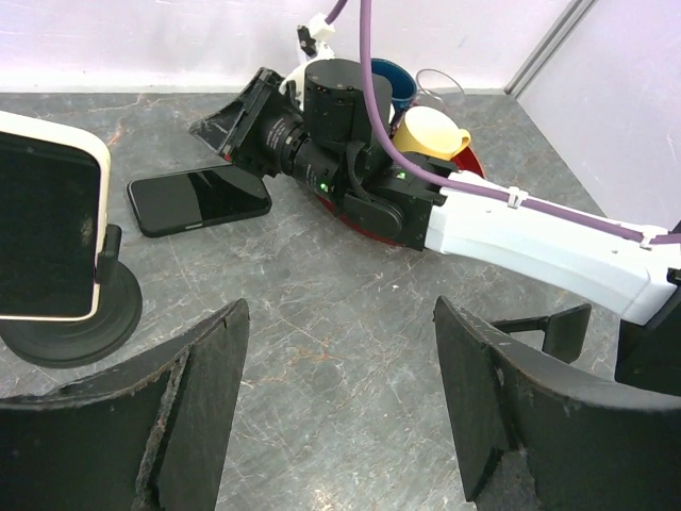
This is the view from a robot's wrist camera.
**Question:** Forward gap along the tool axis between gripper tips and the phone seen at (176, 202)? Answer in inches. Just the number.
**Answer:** 10.3

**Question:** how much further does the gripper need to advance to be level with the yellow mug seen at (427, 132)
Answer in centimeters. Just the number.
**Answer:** 37.6

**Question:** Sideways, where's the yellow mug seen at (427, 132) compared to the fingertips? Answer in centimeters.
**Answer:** right: 10.4

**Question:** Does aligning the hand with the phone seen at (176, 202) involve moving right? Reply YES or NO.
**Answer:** NO

